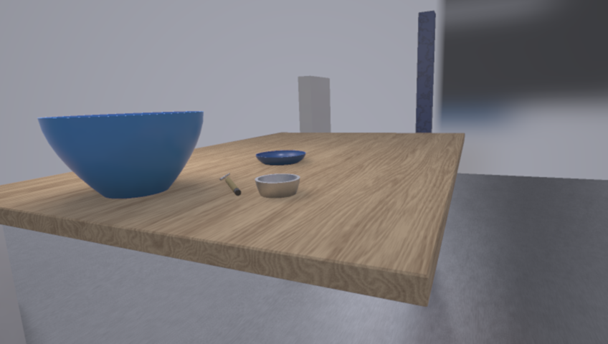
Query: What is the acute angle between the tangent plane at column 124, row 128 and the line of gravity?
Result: around 11°
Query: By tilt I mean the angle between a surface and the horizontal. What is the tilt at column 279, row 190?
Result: around 73°
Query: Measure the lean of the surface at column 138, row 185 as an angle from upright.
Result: around 38°
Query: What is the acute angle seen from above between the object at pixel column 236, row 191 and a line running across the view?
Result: around 70°
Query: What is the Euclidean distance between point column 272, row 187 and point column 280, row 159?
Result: around 28.7 centimetres
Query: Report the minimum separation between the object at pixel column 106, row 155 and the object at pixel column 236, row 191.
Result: around 7.5 centimetres
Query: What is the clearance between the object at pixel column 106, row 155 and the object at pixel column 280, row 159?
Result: around 19.0 centimetres
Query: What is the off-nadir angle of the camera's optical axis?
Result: around 79°
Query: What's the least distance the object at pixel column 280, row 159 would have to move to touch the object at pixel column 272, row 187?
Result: around 21.4 centimetres
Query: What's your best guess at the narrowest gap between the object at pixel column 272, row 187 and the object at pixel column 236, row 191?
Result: around 2.7 centimetres
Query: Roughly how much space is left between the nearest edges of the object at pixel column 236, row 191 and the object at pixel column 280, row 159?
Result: around 15.5 centimetres
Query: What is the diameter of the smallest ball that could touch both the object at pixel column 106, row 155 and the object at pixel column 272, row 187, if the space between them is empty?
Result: around 12.7 centimetres
